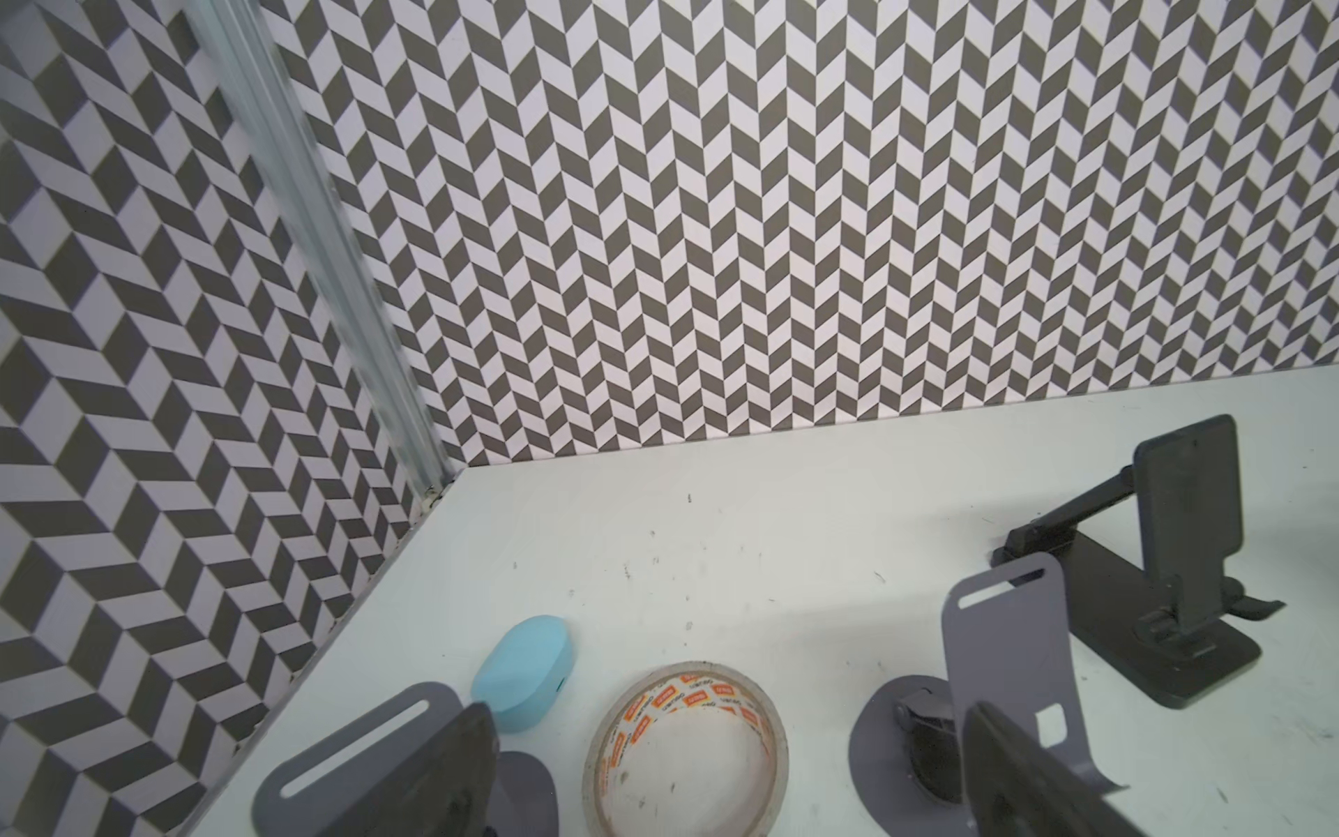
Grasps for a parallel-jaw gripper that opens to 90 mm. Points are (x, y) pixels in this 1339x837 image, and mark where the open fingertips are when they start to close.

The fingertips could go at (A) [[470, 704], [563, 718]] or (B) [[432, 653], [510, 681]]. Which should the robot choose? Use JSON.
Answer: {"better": "A", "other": "finger_hits_object"}

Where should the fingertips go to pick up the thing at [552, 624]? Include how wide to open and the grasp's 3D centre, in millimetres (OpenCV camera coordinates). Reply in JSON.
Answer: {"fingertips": [[457, 732], [597, 637]], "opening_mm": 84, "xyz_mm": [-110, 123, 273]}

